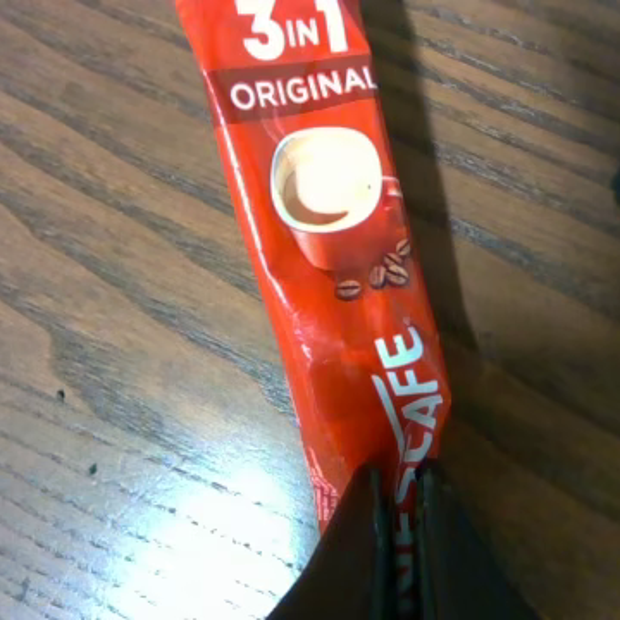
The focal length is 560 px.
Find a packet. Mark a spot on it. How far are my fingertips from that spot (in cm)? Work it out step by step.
Where the fingertips would meet: pixel (389, 512), depth ≈ 9.5 cm
Packet: pixel (279, 49), depth ≈ 9.5 cm
Forward = object depth - fingertip depth = 9.5 - 9.5 = 0.0 cm
Right of the fingertips ≈ -1.9 cm
Down from the fingertips ≈ -7.9 cm
Total distance = √(forward² + right² + down²) = √(0.0² + (-1.9)² + (-7.9)²) = 8.1 cm
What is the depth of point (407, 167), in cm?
10.8
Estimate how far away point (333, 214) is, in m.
0.09
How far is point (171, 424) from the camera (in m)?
0.11
